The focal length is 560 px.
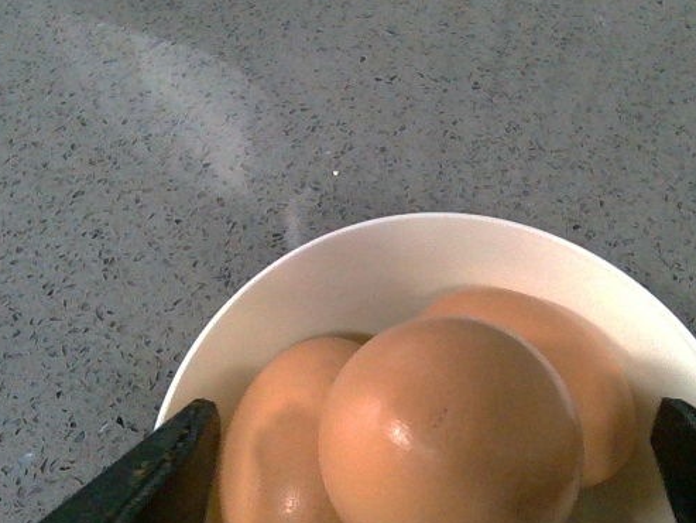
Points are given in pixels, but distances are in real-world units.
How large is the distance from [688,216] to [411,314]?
0.383 ft

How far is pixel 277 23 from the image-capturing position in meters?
0.267

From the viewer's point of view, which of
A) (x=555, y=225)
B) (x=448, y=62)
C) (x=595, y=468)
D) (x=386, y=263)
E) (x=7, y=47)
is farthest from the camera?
(x=7, y=47)

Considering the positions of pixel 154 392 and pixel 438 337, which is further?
pixel 154 392

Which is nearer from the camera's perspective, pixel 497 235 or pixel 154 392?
pixel 497 235

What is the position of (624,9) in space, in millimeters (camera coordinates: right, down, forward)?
(128, -117, 257)

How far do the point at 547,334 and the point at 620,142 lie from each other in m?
0.125

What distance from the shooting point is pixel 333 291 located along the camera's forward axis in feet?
0.443

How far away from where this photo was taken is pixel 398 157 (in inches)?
8.36

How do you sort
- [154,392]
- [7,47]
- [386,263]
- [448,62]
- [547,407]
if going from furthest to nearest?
[7,47]
[448,62]
[154,392]
[386,263]
[547,407]

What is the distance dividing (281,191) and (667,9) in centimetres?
20.0

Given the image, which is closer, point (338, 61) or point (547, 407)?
point (547, 407)

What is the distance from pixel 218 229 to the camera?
199mm

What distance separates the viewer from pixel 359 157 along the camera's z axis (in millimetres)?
214

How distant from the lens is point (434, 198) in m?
0.199

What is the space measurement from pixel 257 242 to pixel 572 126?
0.128 metres

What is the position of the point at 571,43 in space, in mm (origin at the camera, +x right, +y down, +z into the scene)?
(98, -96, 246)

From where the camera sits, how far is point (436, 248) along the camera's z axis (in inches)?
5.26

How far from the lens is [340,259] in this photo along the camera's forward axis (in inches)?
5.24

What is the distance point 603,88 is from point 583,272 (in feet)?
0.450

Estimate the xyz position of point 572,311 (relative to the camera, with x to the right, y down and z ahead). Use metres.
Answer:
(0.051, 0.011, 0.125)

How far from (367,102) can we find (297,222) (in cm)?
6.6

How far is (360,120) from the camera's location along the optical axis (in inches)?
8.87
